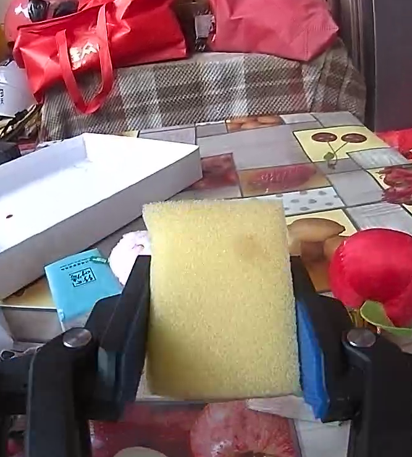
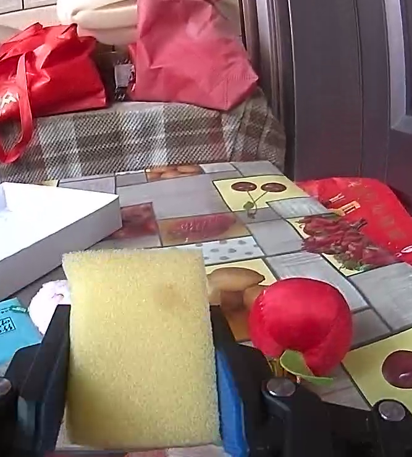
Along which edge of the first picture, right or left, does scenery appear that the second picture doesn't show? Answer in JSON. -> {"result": "left"}
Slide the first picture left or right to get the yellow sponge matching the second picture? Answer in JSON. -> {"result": "left"}
